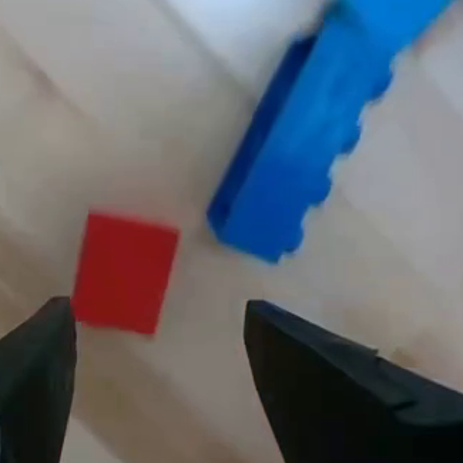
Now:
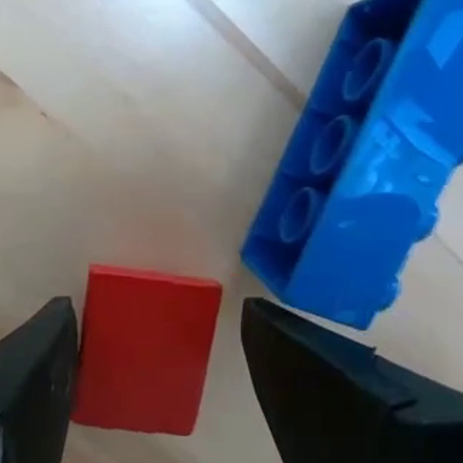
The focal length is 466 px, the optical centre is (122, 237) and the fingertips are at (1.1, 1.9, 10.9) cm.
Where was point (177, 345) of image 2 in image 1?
[147, 271]
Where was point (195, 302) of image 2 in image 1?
[161, 238]
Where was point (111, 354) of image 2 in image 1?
[103, 270]
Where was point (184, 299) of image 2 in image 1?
[154, 235]
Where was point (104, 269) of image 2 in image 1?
[102, 212]
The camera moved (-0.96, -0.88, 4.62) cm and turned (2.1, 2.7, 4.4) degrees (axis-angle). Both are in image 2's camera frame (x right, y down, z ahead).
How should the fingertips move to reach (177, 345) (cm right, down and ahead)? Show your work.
In image 1: (147, 271)
Lens distortion: small
Corrected for the turn = (147, 271) rotated by (-2.1, -2.7, -4.4) degrees = (128, 287)
Shift in y = 287 - 345 = -58 px
Pixels from centre = 287 - 237 = 50 px
Depth = (focal length * move down - pixels from centre * move ahead) / shift = (466 * (-0.88) - 50 * 4.62) / (-58) = (-410.08 - 231) / (-58) = -641.08 / (-58) = 11.1 cm
Right of the camera = (x - centre x) * depth / focal length = (177 - 122) * 11.1 / 466 = 1.3 cm
Down from the camera = (y - centre y) * depth / focal length = (345 - 237) * 11.1 / 466 = 2.6 cm
Offset = (right, down, depth) - fingertips = (1.3, 2.6, 11.1) - (1.1, 1.9, 10.9) = (0.2, 0.7, 0.2) cm
Between the fingers? yes
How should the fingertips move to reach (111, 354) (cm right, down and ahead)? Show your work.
In image 1: (103, 270)
Lens distortion: small
Corrected for the turn = (103, 270) rotated by (-2.1, -2.7, -4.4) degrees = (84, 290)
Shift in y = 290 - 354 = -64 px
Pixels from centre = 290 - 237 = 53 px
Depth = (focal length * move down - pixels from centre * move ahead) / shift = (466 * (-0.88) - 53 * 4.62) / (-64) = (-410.08 - 244.86) / (-64) = -654.94 / (-64) = 10.2 cm
Right of the camera = (x - centre x) * depth / focal length = (111 - 122) * 10.2 / 466 = -0.2 cm
Down from the camera = (y - centre y) * depth / focal length = (354 - 237) * 10.2 / 466 = 2.6 cm
Offset = (right, down, depth) - fingertips = (-0.2, 2.6, 10.2) - (1.1, 1.9, 10.9) = (-1.3, 0.7, -0.7) cm
Between the fingers? yes
